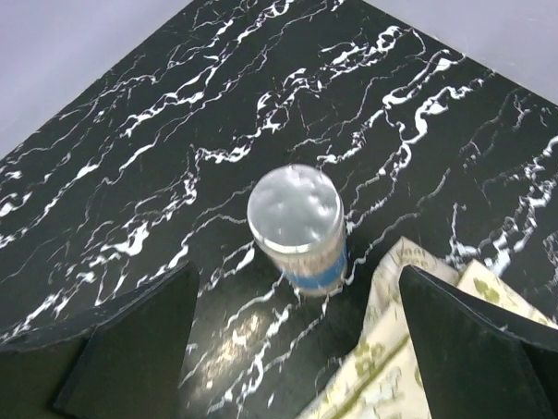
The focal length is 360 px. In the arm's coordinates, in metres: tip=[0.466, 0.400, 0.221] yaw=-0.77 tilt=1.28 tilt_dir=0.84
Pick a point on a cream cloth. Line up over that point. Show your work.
Cream cloth: pixel (372, 402)
Spot straight below the gripper: (330, 333)
Gap right in the picture ≈ 0.032 m
Gap up in the picture ≈ -0.056 m
Picture right, in the arm's axes = (cos(yaw), sin(yaw)) = (cos(-0.77), sin(-0.77)) = (0.718, -0.696)
Picture up, in the arm's axes = (-sin(yaw), cos(yaw)) = (0.696, 0.718)
Move = gap right × picture right + gap up × picture up = 0.032 × (0.718, -0.696) + (-0.056) × (0.696, 0.718) = (-0.016, -0.062) m
Goal = tip + move = (0.466, 0.400) + (-0.016, -0.062) = (0.450, 0.338) m
Distance to move = √((-0.016)² + (-0.062)²) = 0.064 m
Lined up to begin with (within 0.02 m)? 0.064 ≥ 0.02, so no
